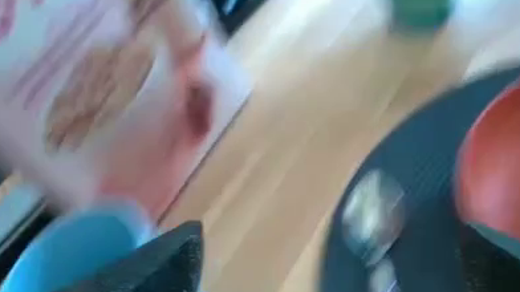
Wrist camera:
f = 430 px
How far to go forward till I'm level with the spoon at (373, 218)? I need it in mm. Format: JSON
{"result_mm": 147}
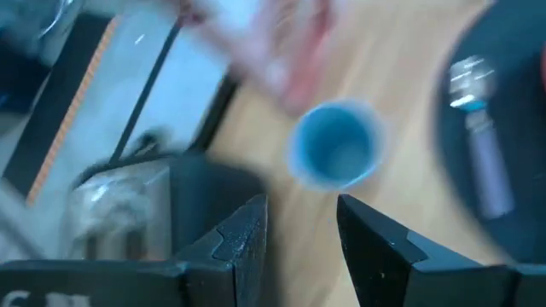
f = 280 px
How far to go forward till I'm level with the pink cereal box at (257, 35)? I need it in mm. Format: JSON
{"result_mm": 177}
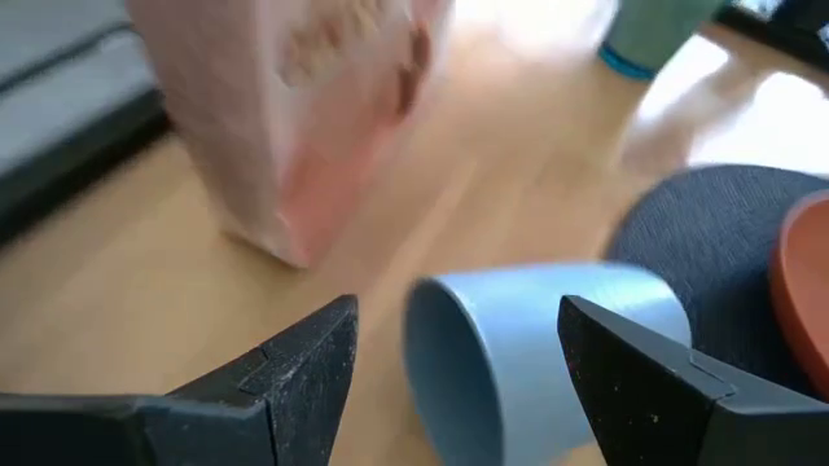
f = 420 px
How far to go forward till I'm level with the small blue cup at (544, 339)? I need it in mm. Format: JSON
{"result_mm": 19}
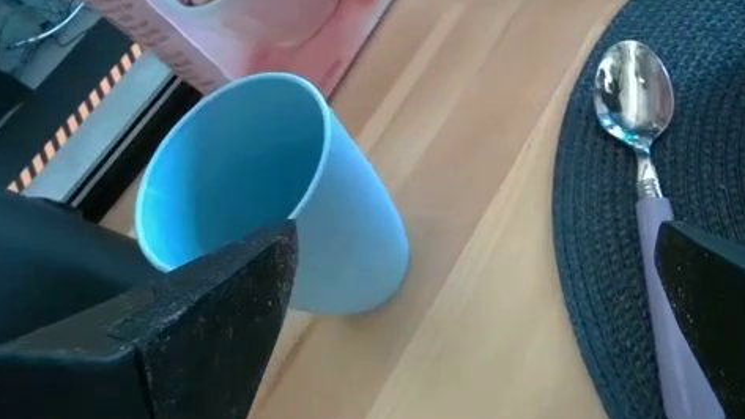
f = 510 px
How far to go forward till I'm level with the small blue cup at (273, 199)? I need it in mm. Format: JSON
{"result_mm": 103}
